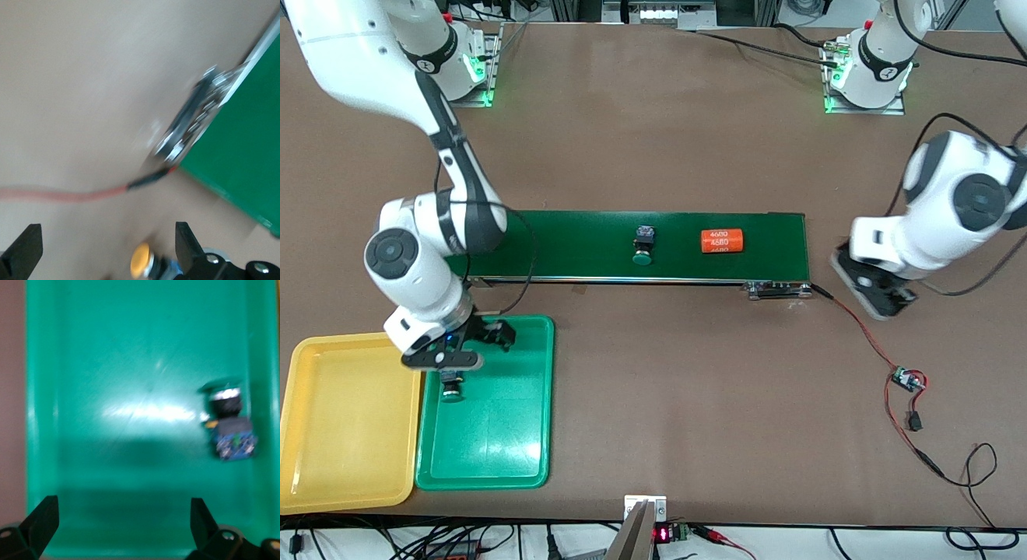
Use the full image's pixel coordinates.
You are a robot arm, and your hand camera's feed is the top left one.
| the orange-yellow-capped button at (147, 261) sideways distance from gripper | Right 4cm |
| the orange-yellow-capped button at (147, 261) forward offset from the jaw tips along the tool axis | 12cm |
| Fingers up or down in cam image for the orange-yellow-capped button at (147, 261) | Down |
